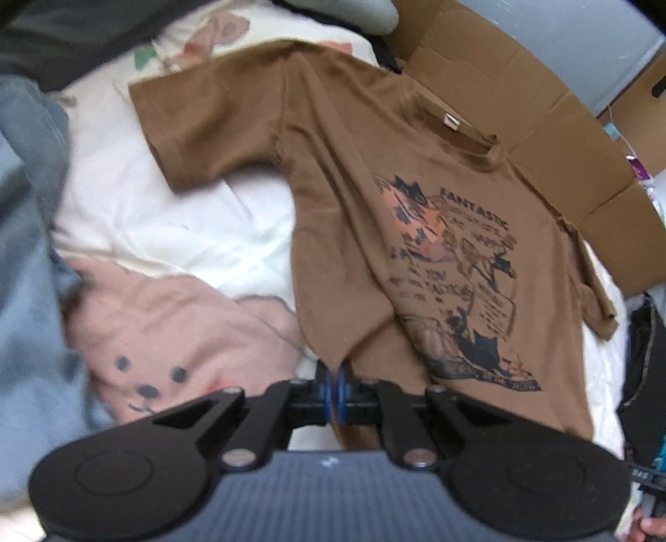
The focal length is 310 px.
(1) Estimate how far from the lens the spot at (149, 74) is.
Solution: About 25.2 centimeters.
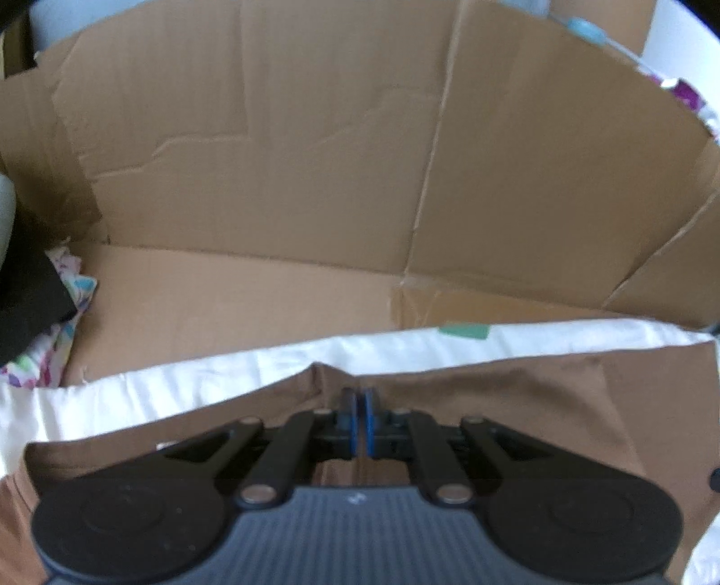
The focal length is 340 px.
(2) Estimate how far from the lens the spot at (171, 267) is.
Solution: About 24.5 centimeters.
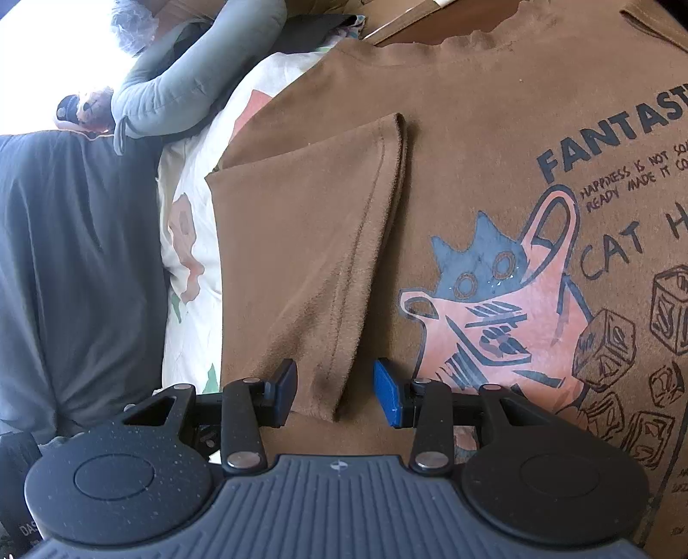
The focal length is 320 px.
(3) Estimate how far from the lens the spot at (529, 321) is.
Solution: About 10.5 centimeters.
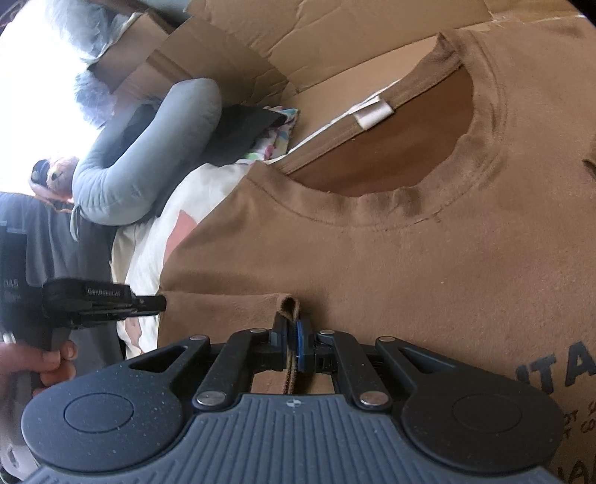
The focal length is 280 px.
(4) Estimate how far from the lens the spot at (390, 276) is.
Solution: About 12.8 centimeters.
